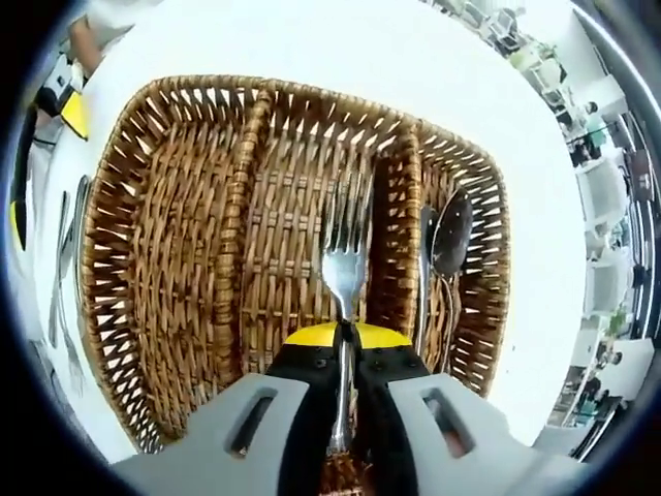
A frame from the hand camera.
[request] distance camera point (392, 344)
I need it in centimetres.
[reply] 9 centimetres
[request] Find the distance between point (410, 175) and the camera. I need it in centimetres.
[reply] 11 centimetres
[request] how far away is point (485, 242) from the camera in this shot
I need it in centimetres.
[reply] 14 centimetres
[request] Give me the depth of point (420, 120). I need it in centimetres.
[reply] 11 centimetres
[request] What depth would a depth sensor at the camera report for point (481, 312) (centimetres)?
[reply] 13 centimetres
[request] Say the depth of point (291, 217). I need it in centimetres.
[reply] 12 centimetres
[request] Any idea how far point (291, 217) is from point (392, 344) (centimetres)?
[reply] 9 centimetres
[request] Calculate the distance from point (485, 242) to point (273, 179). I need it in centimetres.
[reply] 16 centimetres
